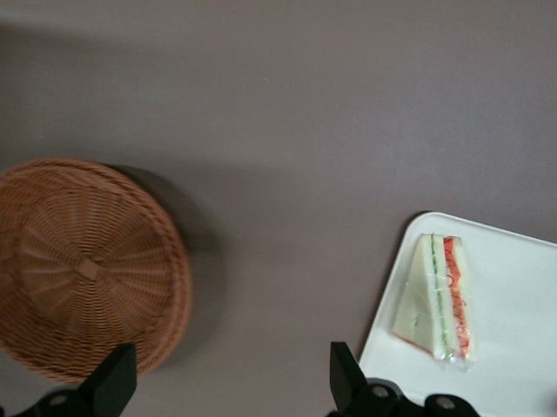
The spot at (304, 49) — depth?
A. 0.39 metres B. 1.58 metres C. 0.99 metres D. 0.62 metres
A

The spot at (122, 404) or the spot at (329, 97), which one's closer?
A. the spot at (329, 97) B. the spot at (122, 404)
B

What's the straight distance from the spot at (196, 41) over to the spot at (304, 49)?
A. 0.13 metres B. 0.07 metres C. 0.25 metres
A

